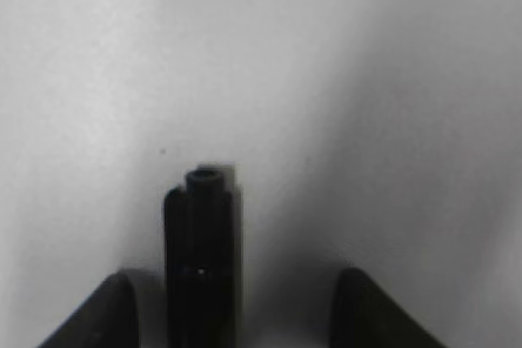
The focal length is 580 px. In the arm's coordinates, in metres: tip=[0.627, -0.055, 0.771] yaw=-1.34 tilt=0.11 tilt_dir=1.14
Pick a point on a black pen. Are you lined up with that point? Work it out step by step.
Black pen: at (198, 212)
Spot straight below the gripper: (237, 316)
Offset right in the picture: about -0.006 m
Offset up in the picture: about 0.028 m
Picture right, in the arm's axes = (cos(yaw), sin(yaw)) = (cos(-1.34), sin(-1.34)) = (0.229, -0.973)
Picture up, in the arm's axes = (-sin(yaw), cos(yaw)) = (0.973, 0.229)
Move = offset right * picture right + offset up * picture up = -0.006 * (0.229, -0.973) + 0.028 * (0.973, 0.229) = (0.026, 0.012) m
Goal = tip + move = (0.627, -0.055) + (0.026, 0.012) = (0.653, -0.043) m
Distance to move = sqrt(0.026^2 + 0.012^2) = 0.029 m
Lined up (within 0.02 m)? 0.029 >= 0.02, so no
